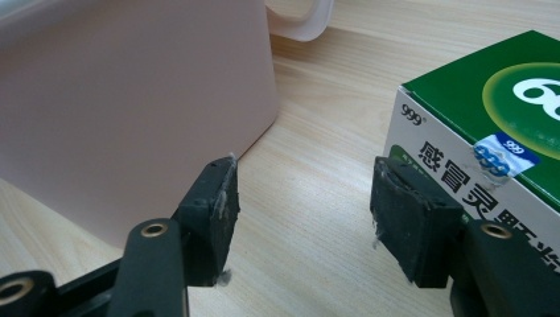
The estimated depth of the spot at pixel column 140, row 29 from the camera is 108 millimeters.
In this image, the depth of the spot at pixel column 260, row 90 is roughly 187 millimeters.
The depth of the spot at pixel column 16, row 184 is 101 millimeters.
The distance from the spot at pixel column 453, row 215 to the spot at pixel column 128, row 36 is 120 millimeters.
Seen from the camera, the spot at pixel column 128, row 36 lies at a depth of 105 millimeters.
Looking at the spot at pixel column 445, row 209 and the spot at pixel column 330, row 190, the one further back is the spot at pixel column 330, row 190.
